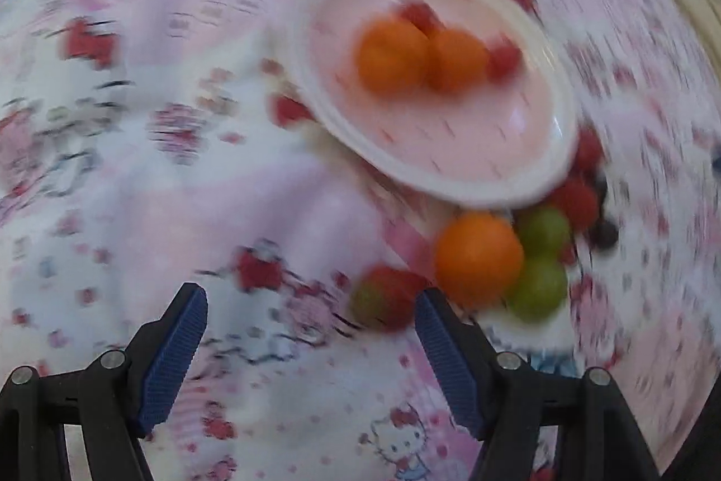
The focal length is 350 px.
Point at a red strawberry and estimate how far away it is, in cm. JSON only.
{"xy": [383, 297], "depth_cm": 13.0}
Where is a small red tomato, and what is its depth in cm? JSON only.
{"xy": [504, 62], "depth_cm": 18.8}
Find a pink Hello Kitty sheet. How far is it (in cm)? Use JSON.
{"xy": [116, 138], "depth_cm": 15.9}
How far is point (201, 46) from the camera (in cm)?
18.3
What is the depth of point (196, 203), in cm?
14.4
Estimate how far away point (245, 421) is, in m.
0.127
